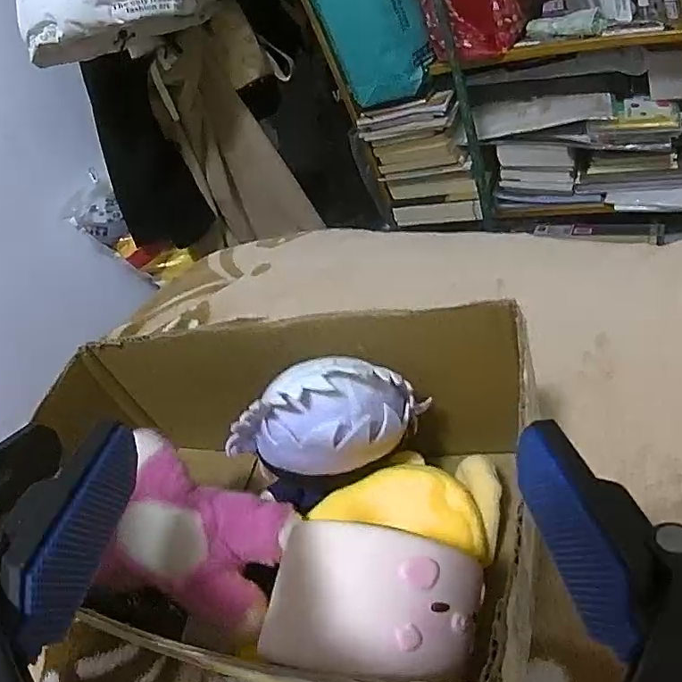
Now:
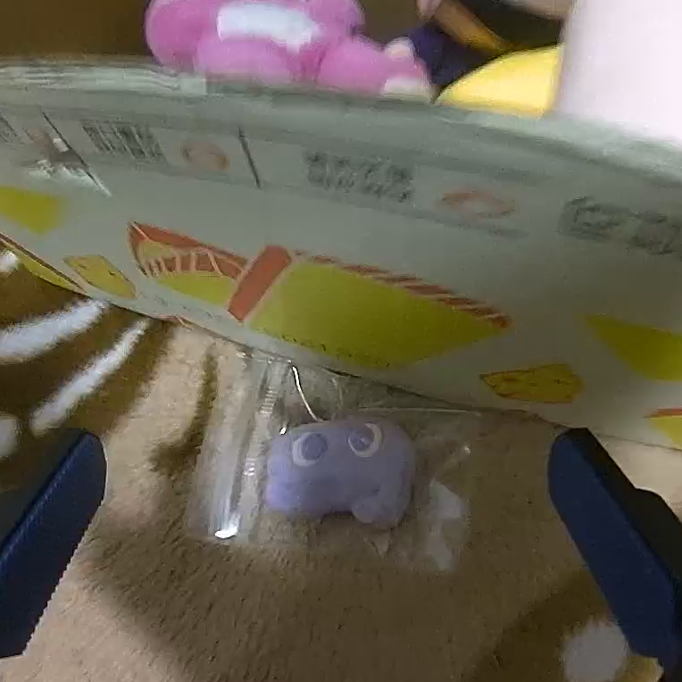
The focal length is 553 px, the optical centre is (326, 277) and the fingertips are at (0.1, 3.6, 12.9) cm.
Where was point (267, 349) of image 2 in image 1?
[231, 675]
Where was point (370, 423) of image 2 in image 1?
out of view
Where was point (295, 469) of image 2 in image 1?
out of view
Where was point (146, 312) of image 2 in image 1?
[163, 654]
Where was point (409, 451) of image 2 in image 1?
out of view
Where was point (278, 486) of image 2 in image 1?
out of view
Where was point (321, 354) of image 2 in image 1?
[260, 679]
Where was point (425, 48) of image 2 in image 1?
[285, 491]
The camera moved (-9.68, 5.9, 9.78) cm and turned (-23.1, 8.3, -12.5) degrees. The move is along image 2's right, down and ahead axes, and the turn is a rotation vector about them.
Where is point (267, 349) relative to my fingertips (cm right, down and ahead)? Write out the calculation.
Match in image 1: (231, 675)
Lens distortion: too large to triangulate
Depth by eye ~ 16.7 cm
Right of the camera = (x - centre x) * depth / focal length = (267 - 326) * 16.7 / 553 = -1.8 cm
Down from the camera = (y - centre y) * depth / focal length = (349 - 277) * 16.7 / 553 = 2.2 cm
Offset = (right, down, depth) - fingertips = (-1.8, 2.2, 16.7) - (0.1, 3.6, 12.9) = (-1.9, -1.4, 3.8) cm
Between the fingers? no
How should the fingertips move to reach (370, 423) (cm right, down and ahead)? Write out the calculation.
Match in image 1: out of view, so can't triangulate
Depth by eye ~ 14.9 cm
Right of the camera = (x - centre x) * depth / focal length = (370 - 326) * 14.9 / 553 = 1.2 cm
Down from the camera = (y - centre y) * depth / focal length = (423 - 277) * 14.9 / 553 = 3.9 cm
Offset = (right, down, depth) - fingertips = (1.2, 3.9, 14.9) - (0.1, 3.6, 12.9) = (1.1, 0.3, 2.0) cm
Between the fingers? no
